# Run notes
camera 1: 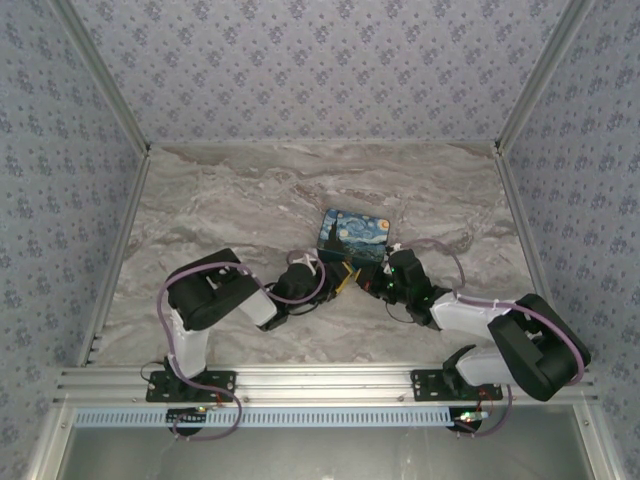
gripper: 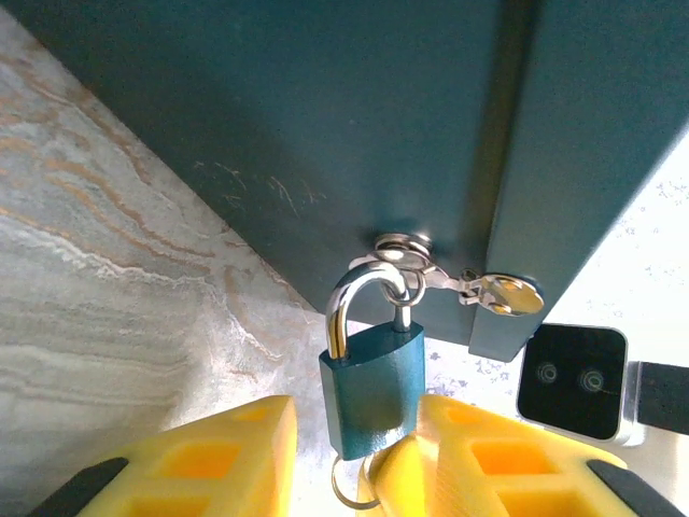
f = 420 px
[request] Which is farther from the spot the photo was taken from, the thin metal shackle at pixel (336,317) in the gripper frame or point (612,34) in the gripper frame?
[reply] thin metal shackle at pixel (336,317) in the gripper frame
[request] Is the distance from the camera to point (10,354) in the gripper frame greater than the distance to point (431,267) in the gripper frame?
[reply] No.
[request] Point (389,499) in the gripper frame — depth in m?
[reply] 0.098
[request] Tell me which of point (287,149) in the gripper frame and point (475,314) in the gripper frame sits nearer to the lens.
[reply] point (287,149) in the gripper frame
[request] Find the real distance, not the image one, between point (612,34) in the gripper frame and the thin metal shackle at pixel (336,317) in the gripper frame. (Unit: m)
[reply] 0.061
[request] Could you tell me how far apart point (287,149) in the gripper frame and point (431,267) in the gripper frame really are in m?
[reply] 0.037
